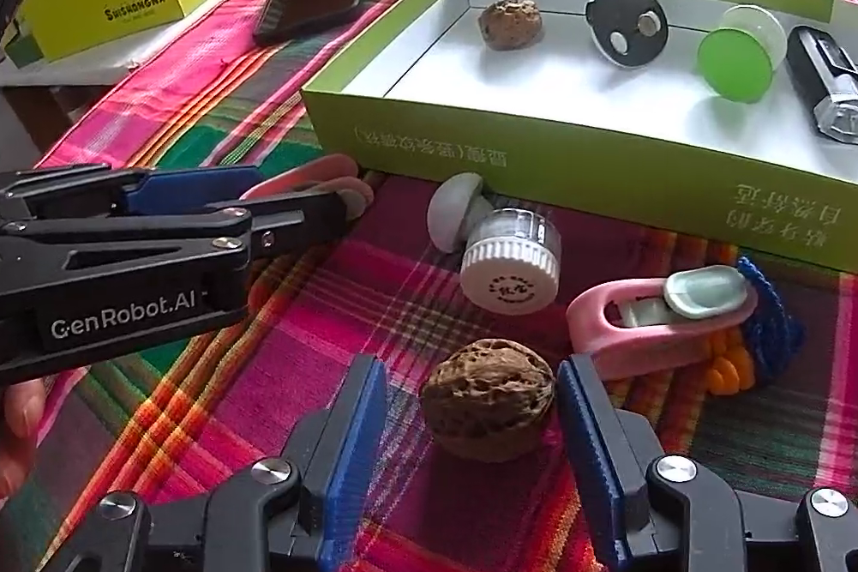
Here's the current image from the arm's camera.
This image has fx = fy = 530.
Query: Reading the objects left to right like words in a sentence, does the pink clip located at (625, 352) come before or after the walnut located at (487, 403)?
Result: after
Query: Which side of the pink clip, left or right from the camera's view, can a gripper come in from sideways with no risk of bumping the walnut?
Result: right
